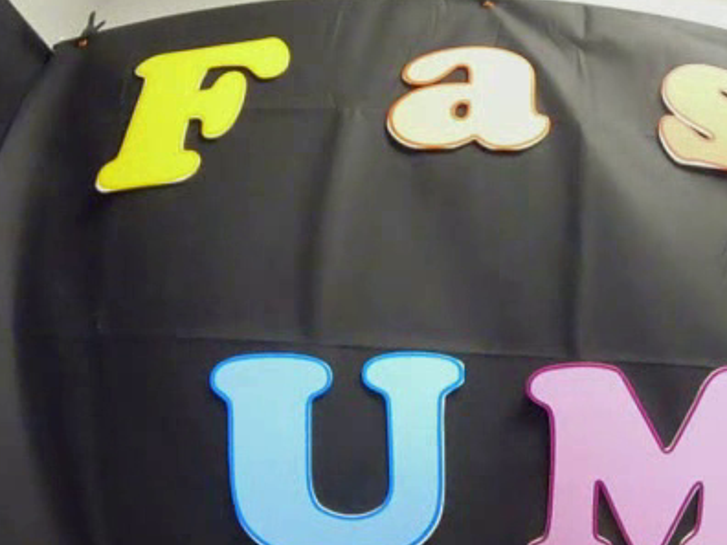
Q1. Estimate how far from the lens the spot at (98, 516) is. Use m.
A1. approx. 0.736 m

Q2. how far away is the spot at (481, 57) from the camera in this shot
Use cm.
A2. approx. 85.6 cm

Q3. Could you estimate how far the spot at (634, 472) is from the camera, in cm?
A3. approx. 63.0 cm

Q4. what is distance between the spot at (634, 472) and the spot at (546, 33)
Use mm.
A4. approx. 773 mm

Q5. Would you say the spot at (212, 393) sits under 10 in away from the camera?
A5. nope

